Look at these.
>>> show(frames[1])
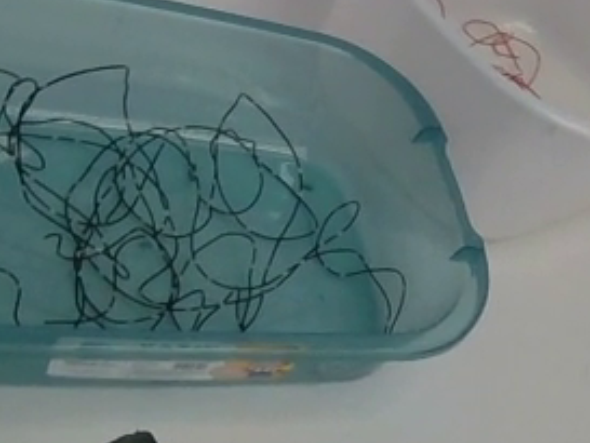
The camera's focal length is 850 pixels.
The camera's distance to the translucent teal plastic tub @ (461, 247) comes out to 515 millimetres.
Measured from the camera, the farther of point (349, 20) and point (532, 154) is point (349, 20).
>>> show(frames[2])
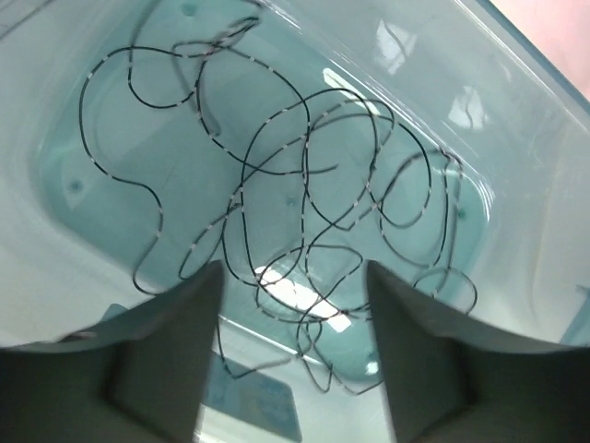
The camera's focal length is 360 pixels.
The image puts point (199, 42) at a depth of 222 millimetres.
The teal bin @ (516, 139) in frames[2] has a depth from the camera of 254 millimetres.
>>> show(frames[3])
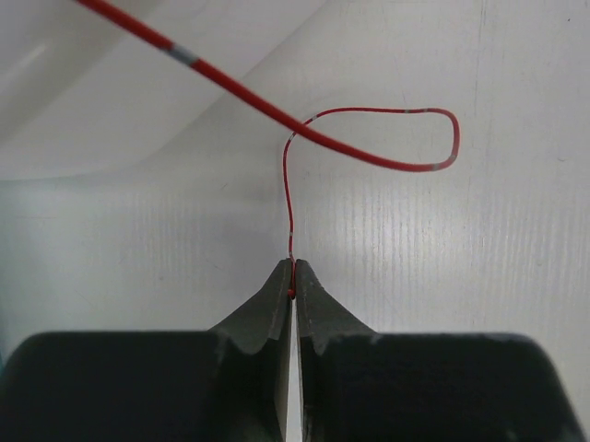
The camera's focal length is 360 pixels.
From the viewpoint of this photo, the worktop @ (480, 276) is 188 millimetres away.
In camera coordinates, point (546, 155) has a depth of 183 millimetres.
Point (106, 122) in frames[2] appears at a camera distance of 220 millimetres.
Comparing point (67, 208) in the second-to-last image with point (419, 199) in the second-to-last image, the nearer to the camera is point (67, 208) in the second-to-last image.
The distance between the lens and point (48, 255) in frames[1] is 515 millimetres.
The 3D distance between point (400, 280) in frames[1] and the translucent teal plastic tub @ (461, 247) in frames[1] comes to 62 millimetres.
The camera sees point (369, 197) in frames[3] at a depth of 188 millimetres.
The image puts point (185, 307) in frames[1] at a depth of 519 millimetres.
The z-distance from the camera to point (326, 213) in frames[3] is 189 millimetres.
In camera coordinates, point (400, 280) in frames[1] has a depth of 564 millimetres.
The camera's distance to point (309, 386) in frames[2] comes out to 265 millimetres.
